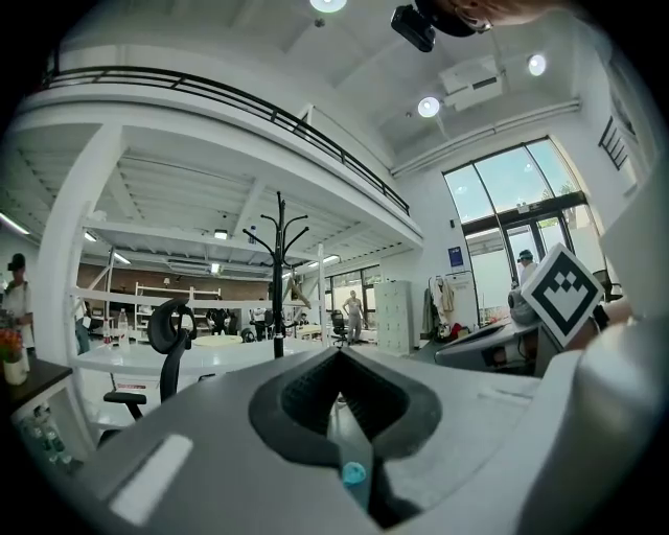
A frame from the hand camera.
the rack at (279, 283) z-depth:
754 mm
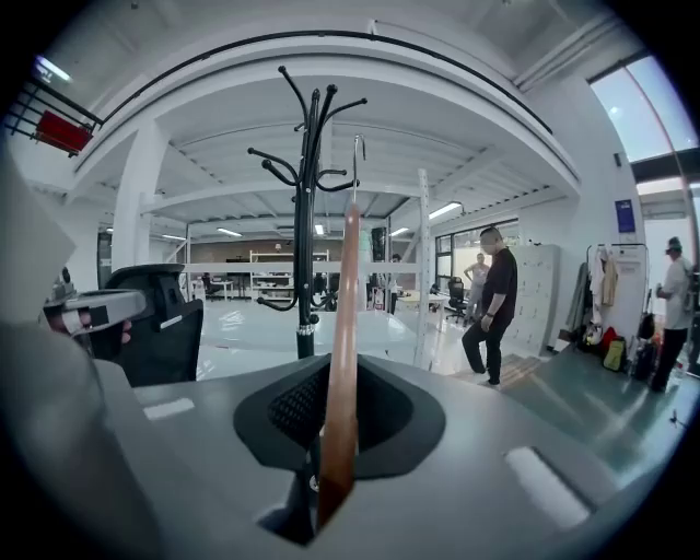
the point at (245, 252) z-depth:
4277 mm
